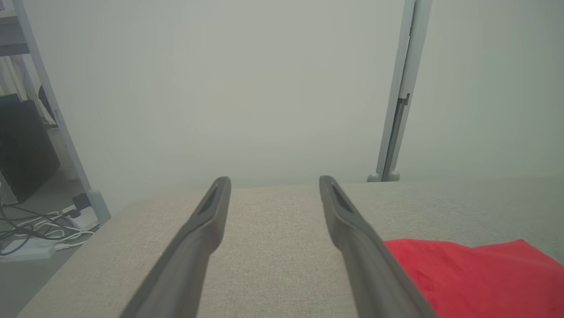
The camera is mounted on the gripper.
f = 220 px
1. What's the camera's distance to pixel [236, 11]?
560 mm
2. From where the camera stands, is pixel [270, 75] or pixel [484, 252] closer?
pixel [484, 252]
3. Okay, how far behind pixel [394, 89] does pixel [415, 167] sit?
107 mm
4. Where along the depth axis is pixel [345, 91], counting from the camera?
660 mm
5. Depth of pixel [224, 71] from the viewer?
611 mm
